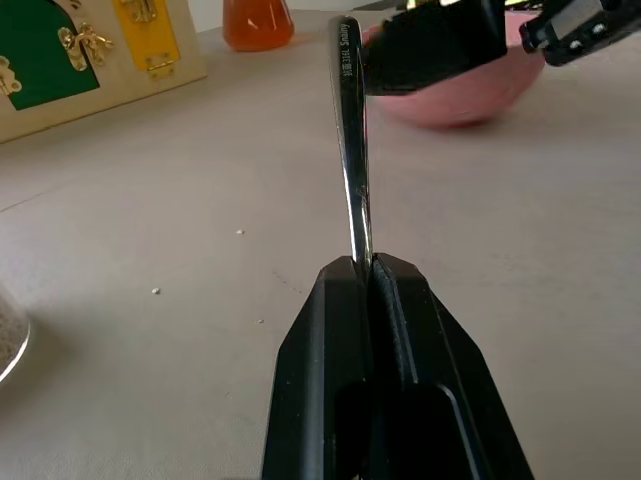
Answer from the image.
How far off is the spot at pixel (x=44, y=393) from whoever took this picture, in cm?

Its depth is about 13.2 cm.

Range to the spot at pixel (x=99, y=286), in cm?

Approximately 17.5 cm.

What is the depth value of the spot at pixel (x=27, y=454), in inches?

Depth: 4.6 in.

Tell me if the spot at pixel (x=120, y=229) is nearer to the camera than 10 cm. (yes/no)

no

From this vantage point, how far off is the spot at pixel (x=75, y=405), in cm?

12.8 cm, roughly.

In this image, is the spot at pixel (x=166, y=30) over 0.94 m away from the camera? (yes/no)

no

